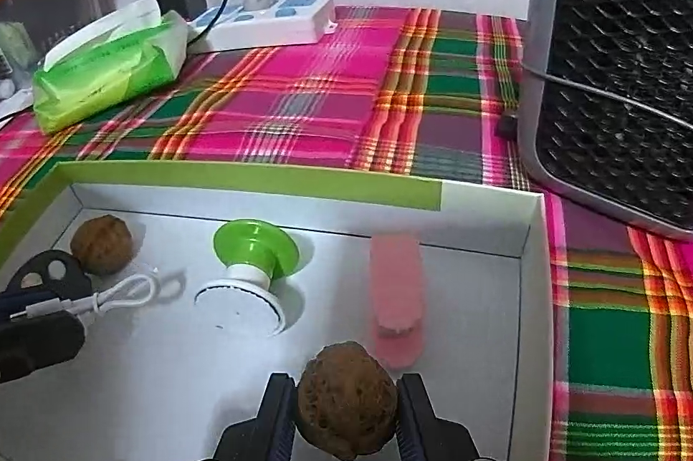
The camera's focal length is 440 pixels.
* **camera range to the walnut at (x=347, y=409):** 10.1 centimetres.
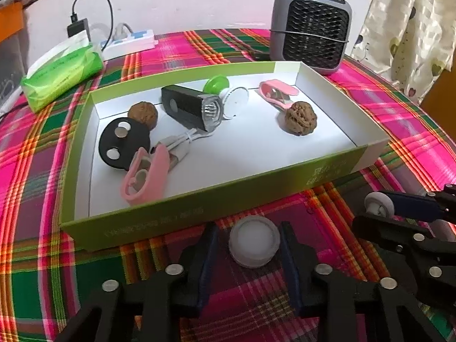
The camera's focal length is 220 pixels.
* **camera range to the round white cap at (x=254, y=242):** 11.1 centimetres.
